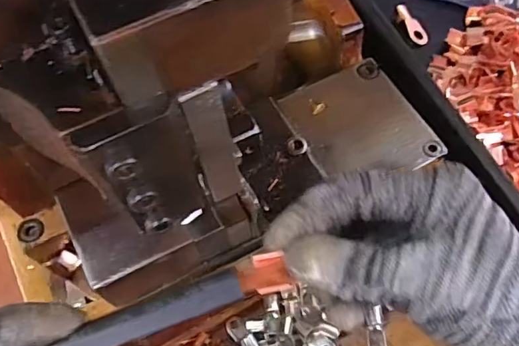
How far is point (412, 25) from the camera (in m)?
0.431
